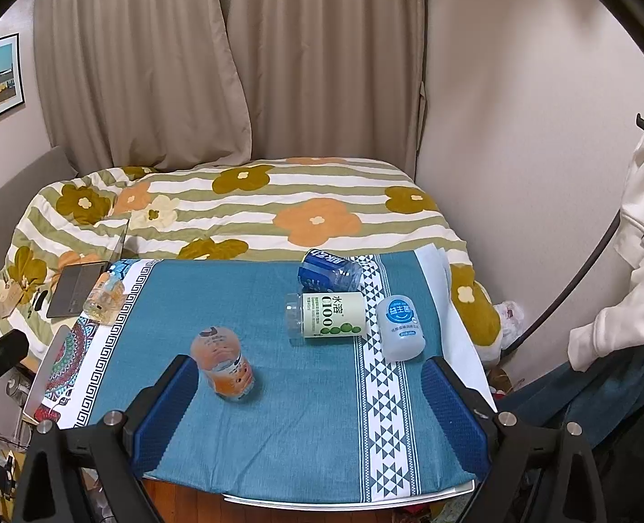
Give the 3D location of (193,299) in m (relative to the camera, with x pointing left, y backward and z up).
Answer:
(0.220, -0.439, -0.064)

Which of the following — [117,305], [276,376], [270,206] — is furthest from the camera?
[270,206]

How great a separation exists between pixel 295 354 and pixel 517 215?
810 mm

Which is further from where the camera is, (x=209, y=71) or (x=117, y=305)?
(x=209, y=71)

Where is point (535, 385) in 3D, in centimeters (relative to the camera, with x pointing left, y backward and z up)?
(-39.2, -35.5, -21.2)

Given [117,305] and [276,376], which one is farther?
[117,305]

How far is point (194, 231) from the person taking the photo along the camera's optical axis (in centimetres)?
91.5

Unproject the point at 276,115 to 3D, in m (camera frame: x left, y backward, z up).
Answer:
(0.228, -1.318, 0.779)

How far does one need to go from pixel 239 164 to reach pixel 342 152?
57.6 cm

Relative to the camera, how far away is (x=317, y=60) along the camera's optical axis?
112.6 centimetres

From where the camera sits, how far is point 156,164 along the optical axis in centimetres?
141.9

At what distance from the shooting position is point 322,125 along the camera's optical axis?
4.507ft

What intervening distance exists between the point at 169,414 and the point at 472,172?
3.832ft

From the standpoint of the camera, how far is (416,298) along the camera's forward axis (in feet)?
1.487

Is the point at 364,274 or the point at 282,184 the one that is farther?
the point at 282,184

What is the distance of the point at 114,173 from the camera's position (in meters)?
1.200

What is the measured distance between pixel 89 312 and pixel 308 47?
1410mm

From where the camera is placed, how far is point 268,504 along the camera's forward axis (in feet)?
0.701

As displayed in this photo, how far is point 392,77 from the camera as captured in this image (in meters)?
1.216

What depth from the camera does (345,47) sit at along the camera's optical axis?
1.092 metres

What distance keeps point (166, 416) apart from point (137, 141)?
5.624 feet

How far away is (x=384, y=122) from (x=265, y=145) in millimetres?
665

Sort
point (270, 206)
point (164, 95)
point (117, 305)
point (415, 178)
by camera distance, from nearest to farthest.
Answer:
point (117, 305) → point (270, 206) → point (164, 95) → point (415, 178)
